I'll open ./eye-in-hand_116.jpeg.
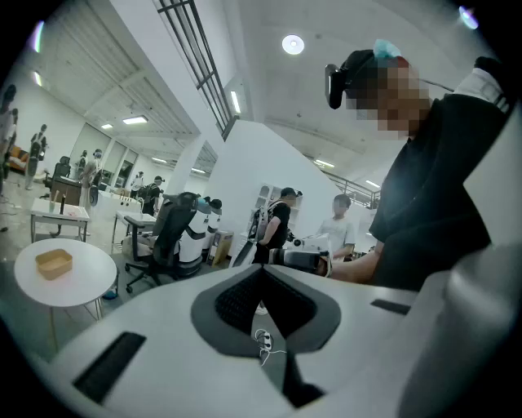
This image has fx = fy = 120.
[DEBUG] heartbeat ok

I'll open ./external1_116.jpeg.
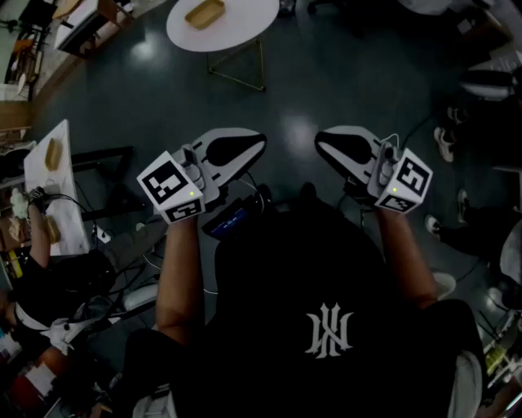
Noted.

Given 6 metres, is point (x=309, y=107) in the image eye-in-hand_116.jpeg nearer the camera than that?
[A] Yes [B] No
A

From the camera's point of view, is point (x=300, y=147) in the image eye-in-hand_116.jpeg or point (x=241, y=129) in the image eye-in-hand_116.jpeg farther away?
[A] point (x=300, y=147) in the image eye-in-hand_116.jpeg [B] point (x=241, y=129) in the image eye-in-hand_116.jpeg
A

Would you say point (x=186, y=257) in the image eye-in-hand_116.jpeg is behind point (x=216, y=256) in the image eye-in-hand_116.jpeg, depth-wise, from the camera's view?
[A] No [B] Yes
A

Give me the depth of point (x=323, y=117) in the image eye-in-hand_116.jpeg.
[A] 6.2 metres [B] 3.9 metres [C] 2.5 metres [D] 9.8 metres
B

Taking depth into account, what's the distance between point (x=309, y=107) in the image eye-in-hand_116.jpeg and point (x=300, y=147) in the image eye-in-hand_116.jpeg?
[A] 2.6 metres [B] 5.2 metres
A

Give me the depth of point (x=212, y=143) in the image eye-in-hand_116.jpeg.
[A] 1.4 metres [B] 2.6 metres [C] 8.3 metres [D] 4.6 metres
B

